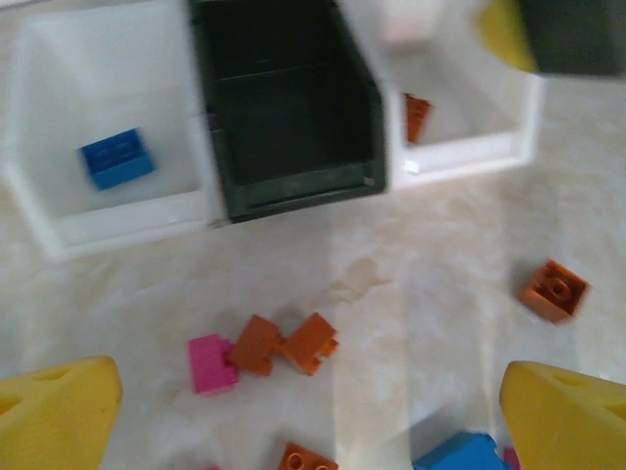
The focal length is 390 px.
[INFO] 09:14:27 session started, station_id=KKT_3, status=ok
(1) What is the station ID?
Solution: The station ID is KKT_3.
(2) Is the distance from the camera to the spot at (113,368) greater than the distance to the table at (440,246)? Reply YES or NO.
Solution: NO
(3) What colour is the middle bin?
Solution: The middle bin is black.
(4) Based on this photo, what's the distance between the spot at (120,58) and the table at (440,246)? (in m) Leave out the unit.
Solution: 0.305
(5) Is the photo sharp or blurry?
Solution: Blurry
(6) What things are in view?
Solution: There are white and black bins, several toy bricks, and yellow gripper fingers on a pale mottled surface.
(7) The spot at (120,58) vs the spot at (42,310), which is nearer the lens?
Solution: spot at (42,310)
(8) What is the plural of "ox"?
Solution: The plural of "ox" is "oxen".
